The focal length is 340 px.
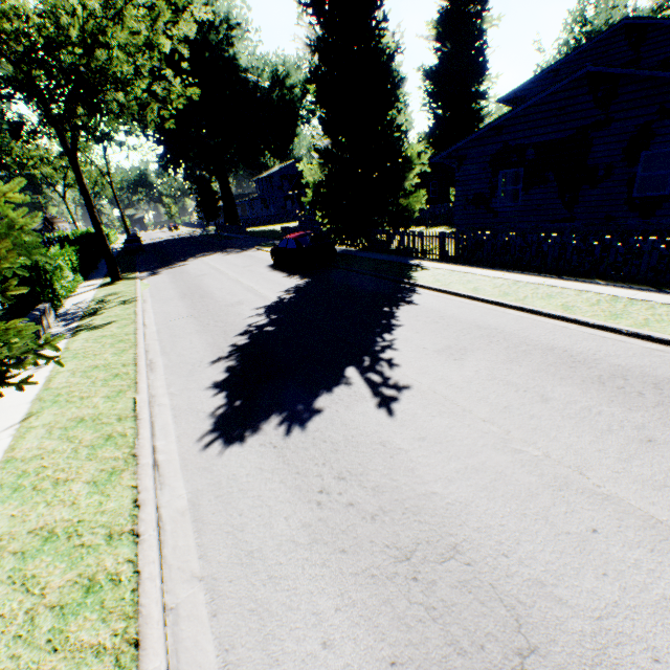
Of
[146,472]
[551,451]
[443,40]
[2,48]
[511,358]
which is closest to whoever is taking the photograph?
[551,451]

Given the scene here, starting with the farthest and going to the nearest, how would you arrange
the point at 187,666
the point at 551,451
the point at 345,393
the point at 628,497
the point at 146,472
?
the point at 345,393 > the point at 146,472 > the point at 551,451 > the point at 628,497 > the point at 187,666

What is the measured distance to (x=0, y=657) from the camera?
9.04 feet

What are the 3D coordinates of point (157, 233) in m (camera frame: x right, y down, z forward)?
(-41.61, -23.69, 78.56)

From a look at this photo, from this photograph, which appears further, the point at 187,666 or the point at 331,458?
the point at 331,458

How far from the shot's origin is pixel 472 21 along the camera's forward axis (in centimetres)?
3406

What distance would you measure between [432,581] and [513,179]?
27.2m

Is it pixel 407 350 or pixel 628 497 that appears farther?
pixel 407 350

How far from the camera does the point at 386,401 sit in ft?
18.5

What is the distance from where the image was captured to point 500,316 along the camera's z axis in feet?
27.9

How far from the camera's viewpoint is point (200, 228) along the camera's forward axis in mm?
72250

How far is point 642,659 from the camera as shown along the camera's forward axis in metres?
2.38

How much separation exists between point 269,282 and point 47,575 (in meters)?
13.0

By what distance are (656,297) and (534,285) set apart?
9.03 feet

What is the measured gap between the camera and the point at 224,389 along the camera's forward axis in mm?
6664

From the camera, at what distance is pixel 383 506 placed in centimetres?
378

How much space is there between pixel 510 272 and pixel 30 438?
13483 millimetres

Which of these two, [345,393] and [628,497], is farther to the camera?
[345,393]

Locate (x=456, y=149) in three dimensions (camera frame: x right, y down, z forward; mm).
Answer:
(6030, -9187, 16562)

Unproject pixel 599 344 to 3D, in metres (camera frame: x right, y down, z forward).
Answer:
(5.21, 0.20, 6.60)

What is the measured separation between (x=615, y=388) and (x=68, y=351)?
41.7 ft

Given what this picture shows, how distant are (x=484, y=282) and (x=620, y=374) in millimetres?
5995

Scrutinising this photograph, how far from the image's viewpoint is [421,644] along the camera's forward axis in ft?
8.55
